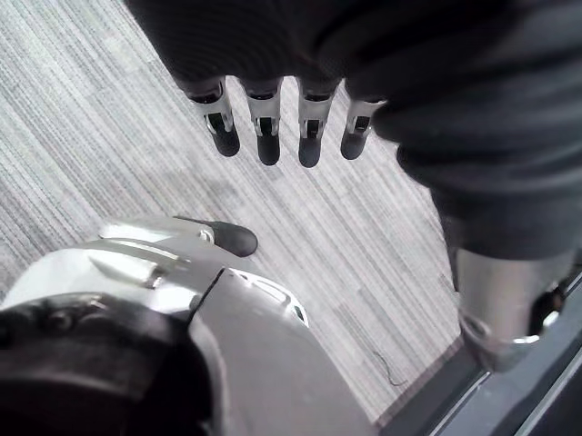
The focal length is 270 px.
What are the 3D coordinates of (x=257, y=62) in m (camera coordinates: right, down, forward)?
(-0.012, -0.049, 0.082)

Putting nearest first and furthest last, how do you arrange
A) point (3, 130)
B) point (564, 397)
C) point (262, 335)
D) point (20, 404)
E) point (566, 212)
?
1. point (566, 212)
2. point (20, 404)
3. point (262, 335)
4. point (3, 130)
5. point (564, 397)

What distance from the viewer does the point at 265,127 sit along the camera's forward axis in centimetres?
16.3

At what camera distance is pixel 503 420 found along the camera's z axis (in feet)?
1.752

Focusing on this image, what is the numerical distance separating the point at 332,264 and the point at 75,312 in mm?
513

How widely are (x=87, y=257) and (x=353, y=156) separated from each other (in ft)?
0.537

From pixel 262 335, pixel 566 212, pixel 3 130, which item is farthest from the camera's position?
pixel 3 130

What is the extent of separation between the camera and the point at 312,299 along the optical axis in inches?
22.83

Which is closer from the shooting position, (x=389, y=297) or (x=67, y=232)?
(x=67, y=232)

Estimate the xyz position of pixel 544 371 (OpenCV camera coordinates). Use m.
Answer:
(0.493, 0.293, 0.555)

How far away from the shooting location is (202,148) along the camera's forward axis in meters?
0.544

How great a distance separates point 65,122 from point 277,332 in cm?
59.1

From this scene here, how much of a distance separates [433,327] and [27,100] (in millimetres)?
923

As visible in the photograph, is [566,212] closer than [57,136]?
Yes

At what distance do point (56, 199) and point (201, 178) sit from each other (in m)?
0.246

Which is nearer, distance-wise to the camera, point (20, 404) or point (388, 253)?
point (20, 404)

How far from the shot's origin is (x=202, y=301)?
0.131 m

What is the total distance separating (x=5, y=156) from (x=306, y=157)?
0.593 meters

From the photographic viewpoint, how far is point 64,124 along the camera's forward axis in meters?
0.494

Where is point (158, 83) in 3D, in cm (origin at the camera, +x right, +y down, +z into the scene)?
(-27.0, -27.4, 53.2)

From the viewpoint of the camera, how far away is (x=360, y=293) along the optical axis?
0.604 m

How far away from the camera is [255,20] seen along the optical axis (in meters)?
0.065

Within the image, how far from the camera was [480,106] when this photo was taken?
0.166 feet
